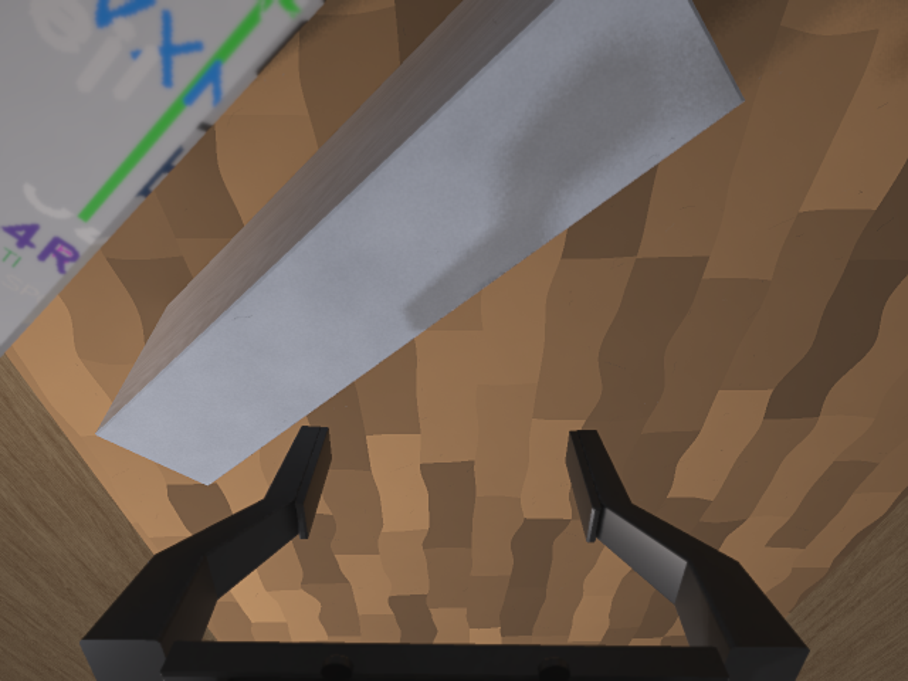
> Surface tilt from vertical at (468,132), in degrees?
90 degrees
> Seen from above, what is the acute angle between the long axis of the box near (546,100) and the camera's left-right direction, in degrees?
42 degrees
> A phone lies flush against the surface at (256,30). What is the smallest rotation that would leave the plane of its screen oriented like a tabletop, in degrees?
0 degrees
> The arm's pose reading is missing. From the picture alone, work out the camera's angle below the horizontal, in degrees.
48 degrees
